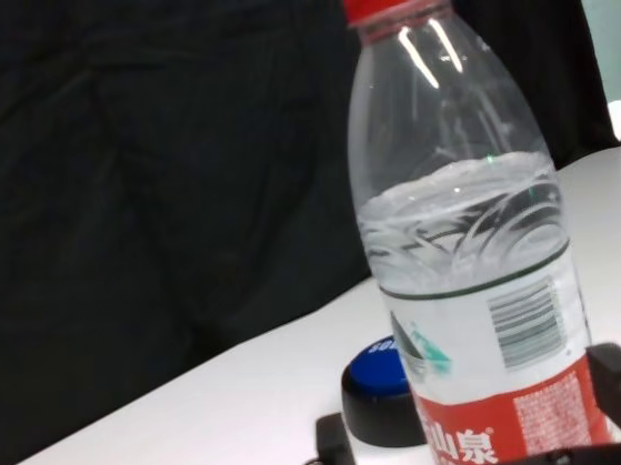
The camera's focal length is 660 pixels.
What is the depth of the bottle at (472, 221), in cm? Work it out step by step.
Actual size ~ 6.2 cm
Endpoints: (364, 246), (564, 201)
Size in pixels = sqrt((564 - 364)**2 + (246 - 201)**2) = 205 px
Depth = focal length * actual size / size in pixels = 660 * 6.2 / 205 = 20.0 cm
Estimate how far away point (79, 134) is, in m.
0.498
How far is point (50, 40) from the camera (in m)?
0.477
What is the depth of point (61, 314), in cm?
50.2
